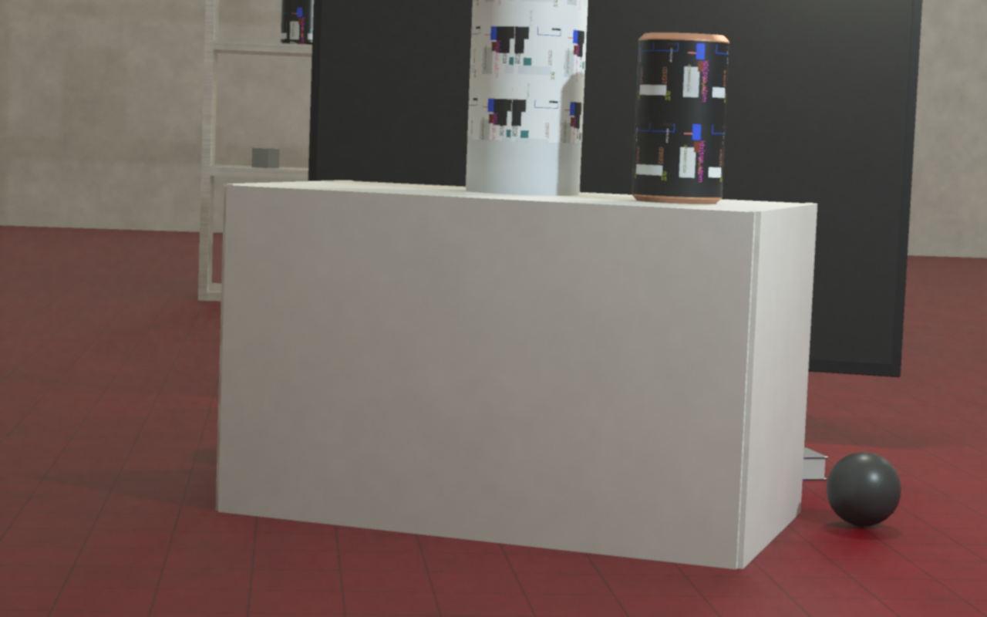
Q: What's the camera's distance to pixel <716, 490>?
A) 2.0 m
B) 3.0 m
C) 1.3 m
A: C)
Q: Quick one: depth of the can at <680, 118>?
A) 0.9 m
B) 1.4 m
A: B)
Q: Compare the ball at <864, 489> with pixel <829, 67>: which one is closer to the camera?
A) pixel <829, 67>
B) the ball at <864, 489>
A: B)
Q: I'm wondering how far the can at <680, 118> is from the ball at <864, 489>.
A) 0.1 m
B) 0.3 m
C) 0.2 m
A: B)
